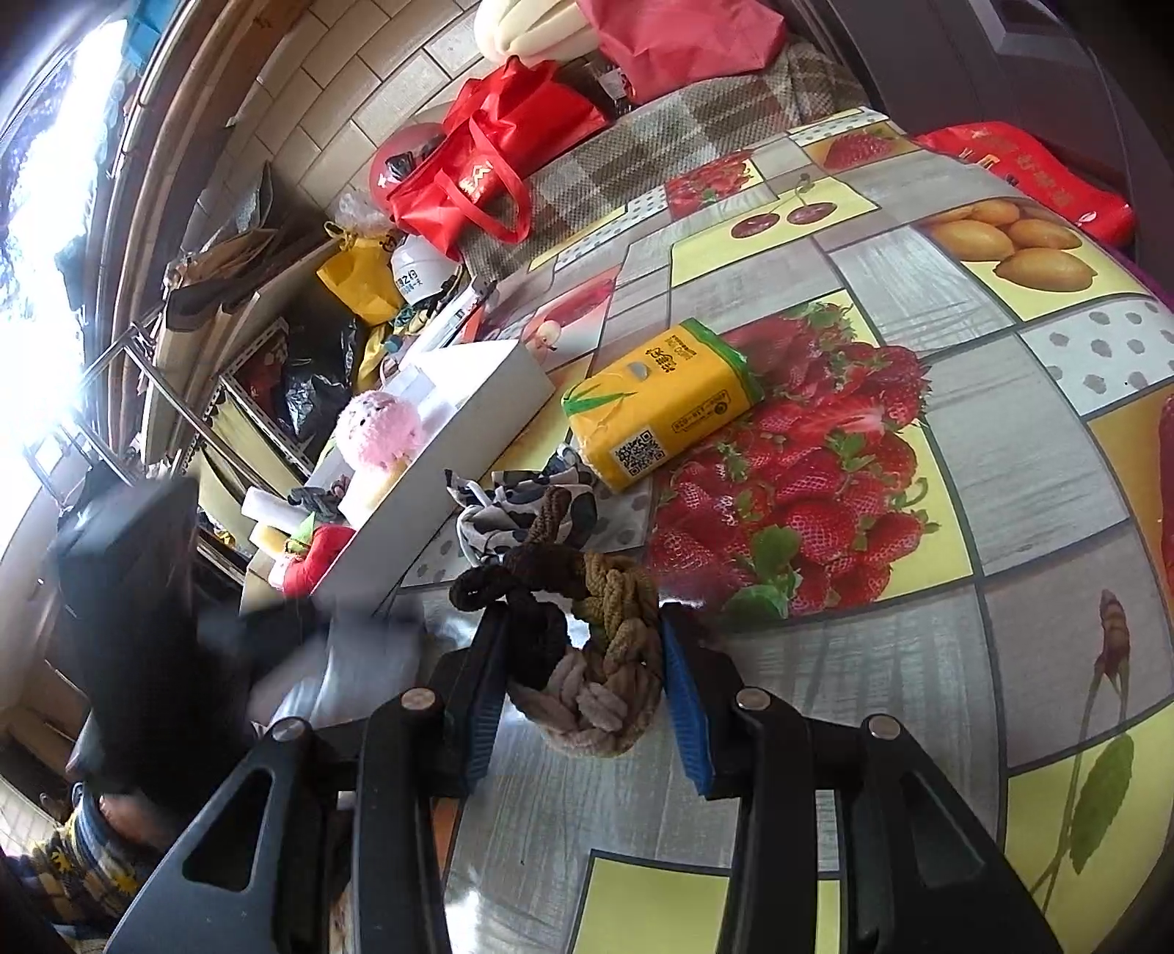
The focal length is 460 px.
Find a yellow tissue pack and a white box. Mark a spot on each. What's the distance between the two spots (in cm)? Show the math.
Yellow tissue pack: pixel (682, 385), depth ≈ 16.1 cm
White box: pixel (495, 385), depth ≈ 26.2 cm
Offset across the image ≈ 9.2 cm
Depth offset = 26.2 − 16.1 = 10.1 cm
Straight-line distance = √(offset across the image² + depth offset²) = √(9.2² + 10.1²) = 13.7 cm
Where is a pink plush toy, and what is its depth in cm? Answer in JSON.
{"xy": [381, 428], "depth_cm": 28.7}
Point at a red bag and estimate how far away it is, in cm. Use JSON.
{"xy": [511, 120], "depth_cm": 49.8}
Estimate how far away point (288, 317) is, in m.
1.09
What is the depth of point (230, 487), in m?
1.30
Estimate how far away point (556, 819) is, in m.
0.11
